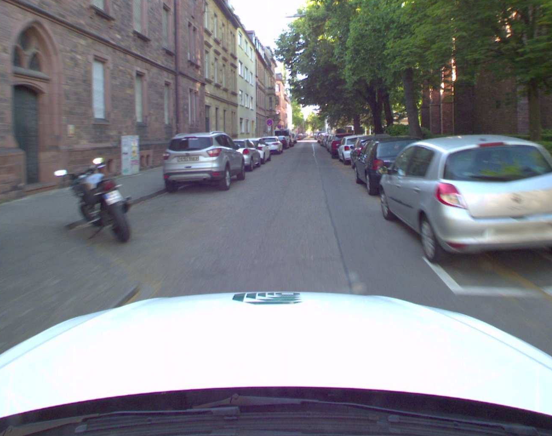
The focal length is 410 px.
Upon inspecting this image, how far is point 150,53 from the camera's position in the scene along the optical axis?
1656 cm

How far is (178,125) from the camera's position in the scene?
20.5m

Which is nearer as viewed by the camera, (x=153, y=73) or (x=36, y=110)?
(x=36, y=110)

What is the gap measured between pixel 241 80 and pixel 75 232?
34221 millimetres

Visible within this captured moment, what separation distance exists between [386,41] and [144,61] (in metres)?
10.3

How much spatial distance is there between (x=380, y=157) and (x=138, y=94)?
426 inches

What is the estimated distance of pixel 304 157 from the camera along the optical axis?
26301mm

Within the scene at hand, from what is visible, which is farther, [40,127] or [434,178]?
[40,127]

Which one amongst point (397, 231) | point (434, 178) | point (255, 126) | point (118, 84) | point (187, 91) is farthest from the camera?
point (255, 126)

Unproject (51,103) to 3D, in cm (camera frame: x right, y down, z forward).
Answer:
(-603, -300, 1047)

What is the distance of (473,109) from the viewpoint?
32.3 m

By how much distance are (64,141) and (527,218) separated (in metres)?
11.0

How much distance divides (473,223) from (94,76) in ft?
40.4

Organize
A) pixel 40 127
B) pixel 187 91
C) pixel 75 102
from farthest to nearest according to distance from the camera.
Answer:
1. pixel 187 91
2. pixel 75 102
3. pixel 40 127

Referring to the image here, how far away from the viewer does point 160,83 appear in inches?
706

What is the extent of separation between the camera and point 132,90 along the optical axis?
15182mm

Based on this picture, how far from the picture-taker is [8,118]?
8915 millimetres

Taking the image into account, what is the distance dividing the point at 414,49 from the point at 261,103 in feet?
145

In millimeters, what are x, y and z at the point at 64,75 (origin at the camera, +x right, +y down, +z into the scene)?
(-5960, -3889, 10821)

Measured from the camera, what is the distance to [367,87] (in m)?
35.8

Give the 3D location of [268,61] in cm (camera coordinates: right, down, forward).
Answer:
(-134, -2620, 6664)

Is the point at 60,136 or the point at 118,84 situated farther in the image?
the point at 118,84

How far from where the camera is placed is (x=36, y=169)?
10.9m
